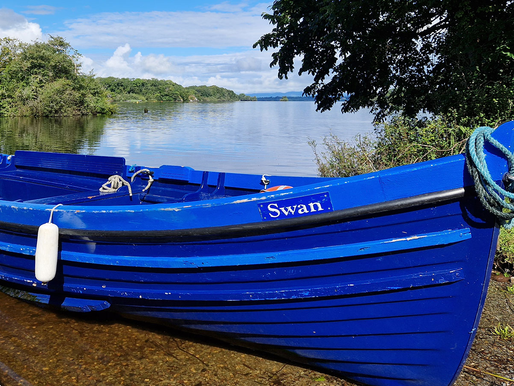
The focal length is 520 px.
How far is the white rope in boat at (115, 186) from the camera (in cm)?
613.3
